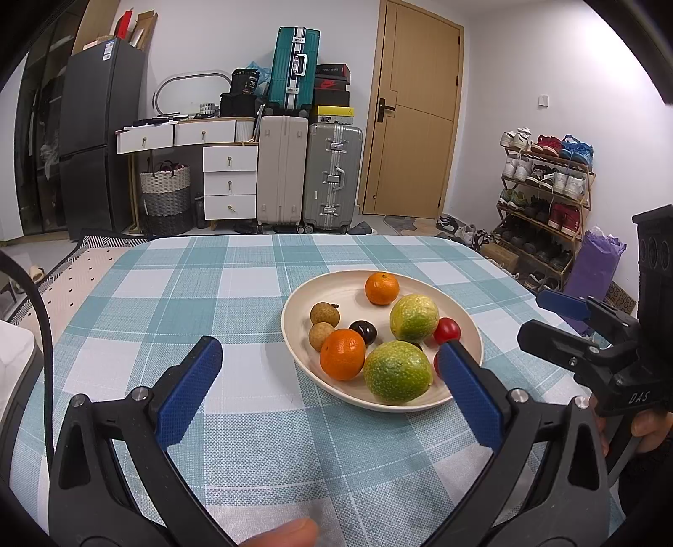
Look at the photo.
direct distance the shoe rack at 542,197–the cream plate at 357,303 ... 1.75 meters.
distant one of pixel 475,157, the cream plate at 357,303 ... Pixel 475,157.
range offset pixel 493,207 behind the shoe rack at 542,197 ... 0.59 meters.
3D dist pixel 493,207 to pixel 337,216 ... 1.35 meters.
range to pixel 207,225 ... 1.63 meters.
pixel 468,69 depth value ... 1.77 meters.
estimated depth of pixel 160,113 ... 1.40 meters.
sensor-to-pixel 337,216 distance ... 1.70 meters.
